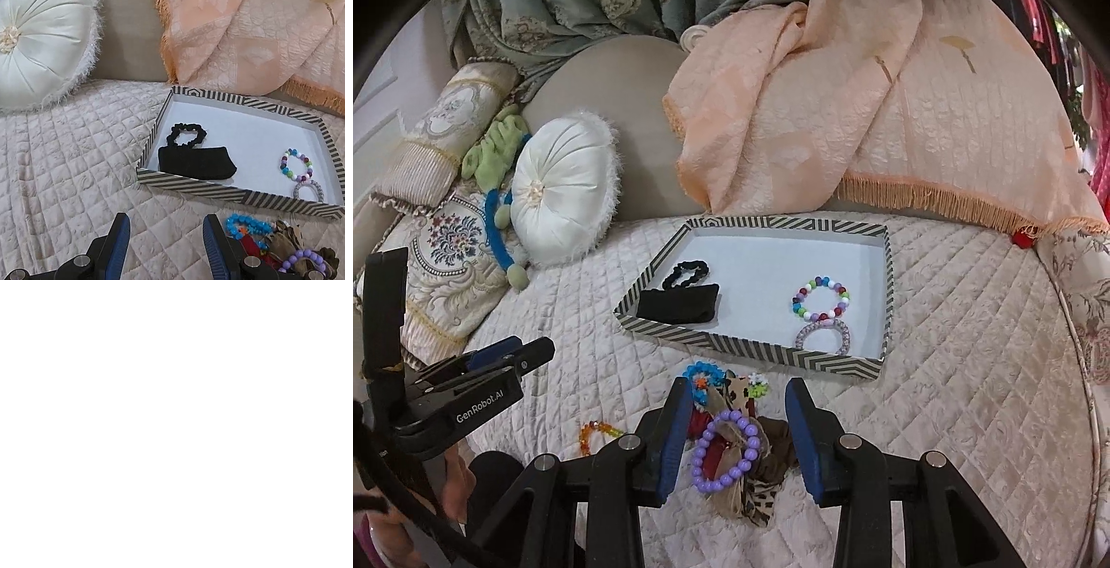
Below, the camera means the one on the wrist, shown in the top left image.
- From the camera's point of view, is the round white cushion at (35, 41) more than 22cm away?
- Yes.
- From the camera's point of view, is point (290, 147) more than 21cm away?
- Yes.
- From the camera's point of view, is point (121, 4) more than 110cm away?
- No.
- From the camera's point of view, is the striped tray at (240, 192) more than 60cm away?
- No.
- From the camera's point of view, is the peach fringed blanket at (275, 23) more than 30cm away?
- Yes.
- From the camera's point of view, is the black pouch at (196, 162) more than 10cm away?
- Yes.
